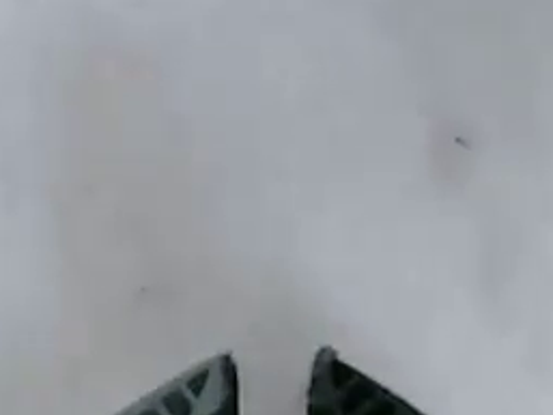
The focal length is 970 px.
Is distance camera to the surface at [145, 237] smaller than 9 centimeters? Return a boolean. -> False
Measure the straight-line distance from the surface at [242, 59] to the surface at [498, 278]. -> Roughly 5.3 centimeters in a straight line.
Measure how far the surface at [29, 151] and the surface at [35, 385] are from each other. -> Roughly 4.0 centimeters in a straight line.
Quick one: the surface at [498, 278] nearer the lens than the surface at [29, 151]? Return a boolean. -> True
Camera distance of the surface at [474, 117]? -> 13.3 centimeters, roughly.
